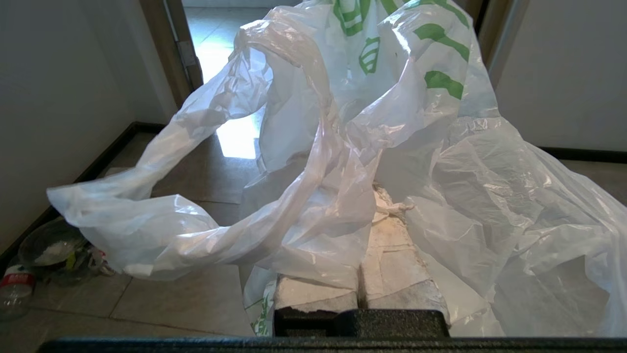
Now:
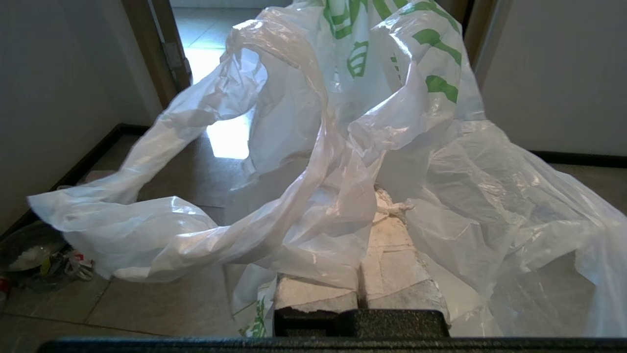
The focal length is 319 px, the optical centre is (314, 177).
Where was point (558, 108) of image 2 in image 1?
[573, 104]
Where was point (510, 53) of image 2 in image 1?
[526, 49]
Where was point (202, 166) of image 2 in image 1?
[217, 164]
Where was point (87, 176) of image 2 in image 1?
[106, 173]
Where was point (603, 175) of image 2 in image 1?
[618, 171]
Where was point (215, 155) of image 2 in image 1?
[228, 153]
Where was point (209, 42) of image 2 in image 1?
[218, 41]
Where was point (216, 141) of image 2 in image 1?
[231, 138]
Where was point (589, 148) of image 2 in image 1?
[603, 145]
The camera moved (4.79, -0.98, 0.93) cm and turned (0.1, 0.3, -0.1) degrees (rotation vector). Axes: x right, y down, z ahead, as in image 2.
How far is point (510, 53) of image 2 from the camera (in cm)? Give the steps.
Match in image 1: (526, 49)
Lens distortion: small
Corrected for the turn = (526, 49) rotated by (-0.1, -0.3, 0.1) degrees = (524, 50)
Disparity in x = 524 - 510 = 14 px
Pixels from centre = 524 - 314 = 210 px
Depth = (focal length * move right - pixels from centre * move ahead) / disparity = (319 * 4.79 - 210 * 0.93) / 14 = (1528.01 - 195.3) / 14 = 1332.71 / 14 = 95.2 cm
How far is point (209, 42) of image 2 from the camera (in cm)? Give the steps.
Match in image 1: (218, 41)
Lens distortion: small
Corrected for the turn = (218, 41) rotated by (-0.1, -0.3, 0.1) degrees = (216, 41)
Disparity in x = 216 - 209 = 7 px, too small to triangulate
Depth by eye ≈ 217.5 cm
